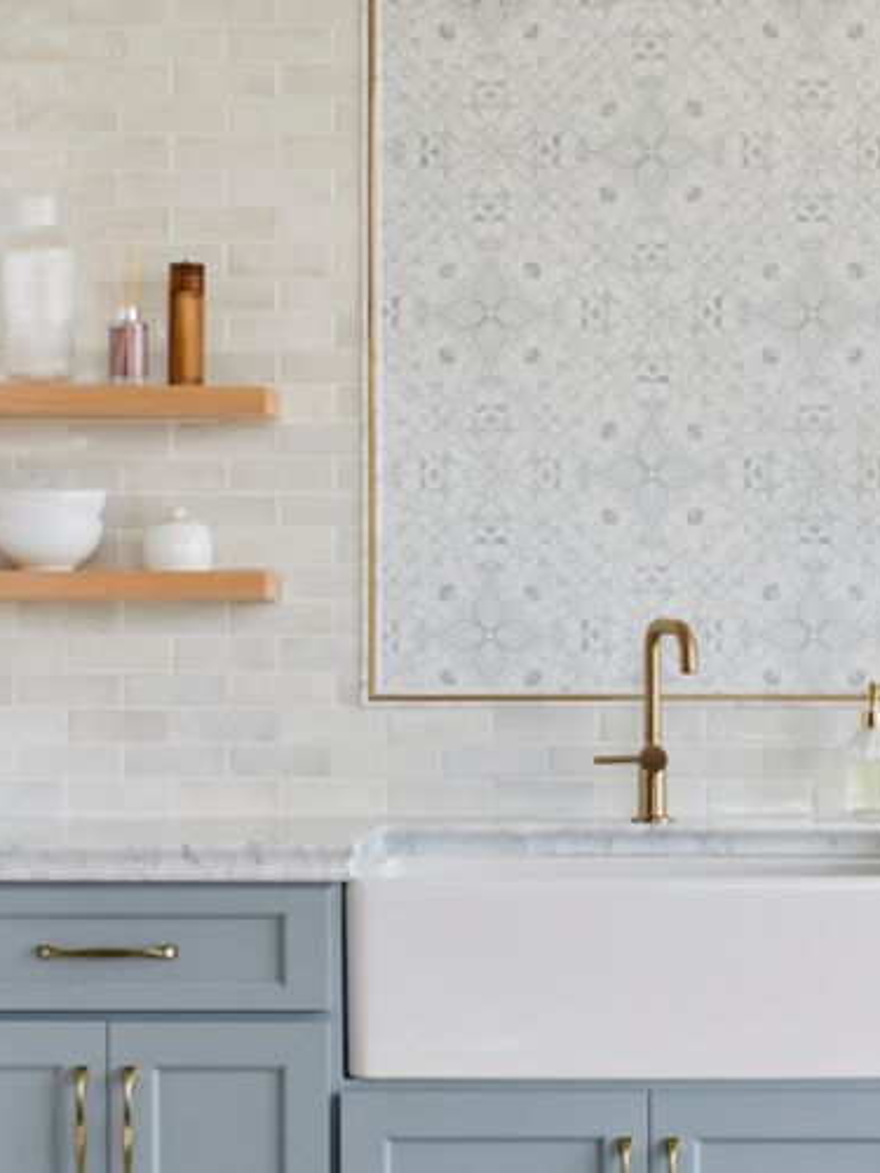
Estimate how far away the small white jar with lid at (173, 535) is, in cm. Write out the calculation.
Endpoints: (142, 541), (213, 541)
Real size ≈ 13.7 cm
Size in the image = 213 - 142 = 71 px
Focal length ≈ 1680 px
Distance = focal length * real size / size in the image = 1680 * 13.7 / 71 = 324.2 cm
